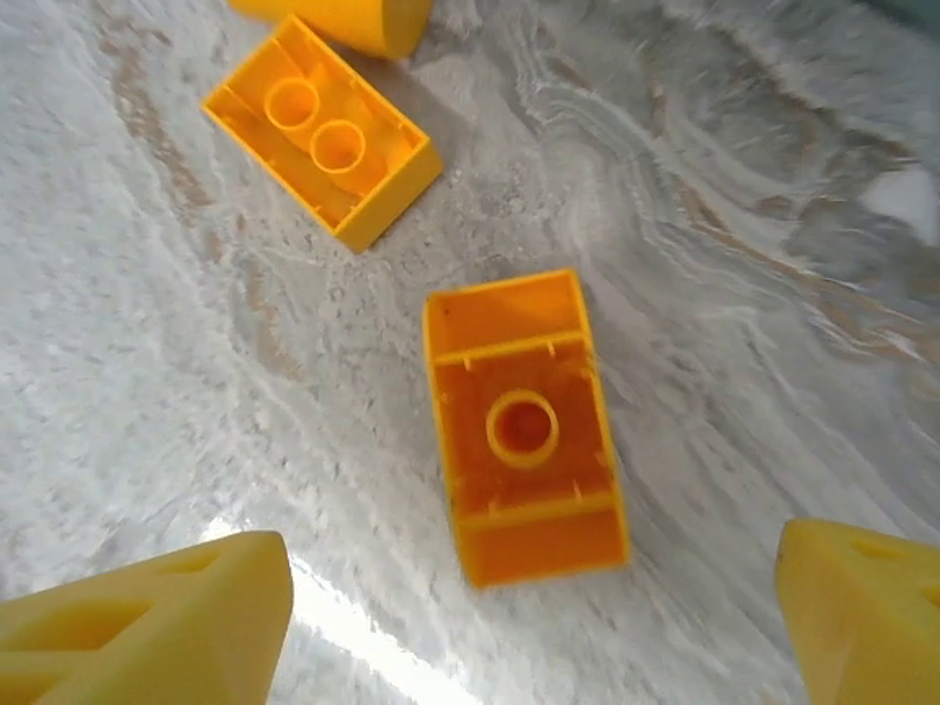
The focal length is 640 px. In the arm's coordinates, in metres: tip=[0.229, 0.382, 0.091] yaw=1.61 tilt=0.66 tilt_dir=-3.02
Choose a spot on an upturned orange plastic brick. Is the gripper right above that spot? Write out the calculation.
Upturned orange plastic brick: at (523, 426)
Spot straight below the gripper: (542, 531)
Gap right in the image ≈ -0.003 m
Gap up in the image ≈ 0.020 m
Image right, in the arm's axes = (cos(yaw), sin(yaw)) = (cos(1.61), sin(1.61)) = (-0.039, 0.999)
Image up, in the arm's axes = (-sin(yaw), cos(yaw)) = (-0.999, -0.039)
Move = gap right * image right + gap up * image up = -0.003 * (-0.039, 0.999) + 0.020 * (-0.999, -0.039) = (-0.020, -0.004) m
Goal = tip + move = (0.229, 0.382) + (-0.020, -0.004) = (0.209, 0.378) m
Distance to move = sqrt((-0.020)^2 + (-0.004)^2) = 0.02040 m
Lined up (within 0.02 m)? 0.02040 >= 0.02, so no
